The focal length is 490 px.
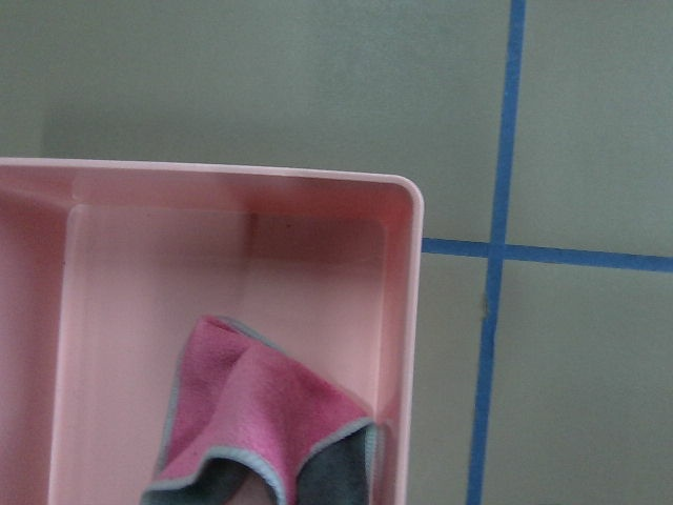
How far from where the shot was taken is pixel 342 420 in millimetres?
312

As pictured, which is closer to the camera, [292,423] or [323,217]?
[292,423]

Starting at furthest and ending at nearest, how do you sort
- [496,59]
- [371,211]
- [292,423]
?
[496,59] → [371,211] → [292,423]

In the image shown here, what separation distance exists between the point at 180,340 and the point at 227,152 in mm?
134

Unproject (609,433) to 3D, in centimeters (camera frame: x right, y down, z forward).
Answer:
(18.2, 12.3, 32.5)

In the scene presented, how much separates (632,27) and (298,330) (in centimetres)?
30.9

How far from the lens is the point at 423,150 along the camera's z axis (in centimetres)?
33.4

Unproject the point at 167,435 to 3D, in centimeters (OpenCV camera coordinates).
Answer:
(-11.5, 12.4, 32.7)

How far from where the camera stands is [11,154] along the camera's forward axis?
0.344 m

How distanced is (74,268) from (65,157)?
79 millimetres

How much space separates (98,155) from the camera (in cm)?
34.1

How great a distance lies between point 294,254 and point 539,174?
6.91 inches

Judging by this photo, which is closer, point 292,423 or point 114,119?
point 292,423

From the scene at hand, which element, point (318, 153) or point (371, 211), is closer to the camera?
point (371, 211)

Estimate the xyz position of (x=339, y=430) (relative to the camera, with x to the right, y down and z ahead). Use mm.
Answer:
(1, 114, 309)

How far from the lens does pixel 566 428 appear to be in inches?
12.83

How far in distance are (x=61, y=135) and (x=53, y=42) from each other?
6.7 centimetres

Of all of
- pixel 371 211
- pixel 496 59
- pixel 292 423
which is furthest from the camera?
pixel 496 59

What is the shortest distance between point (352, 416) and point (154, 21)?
0.304 meters

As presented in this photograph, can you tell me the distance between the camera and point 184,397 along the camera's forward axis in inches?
12.75

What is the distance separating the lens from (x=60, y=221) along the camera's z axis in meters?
0.332

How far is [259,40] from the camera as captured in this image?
340mm

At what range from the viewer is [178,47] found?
342mm
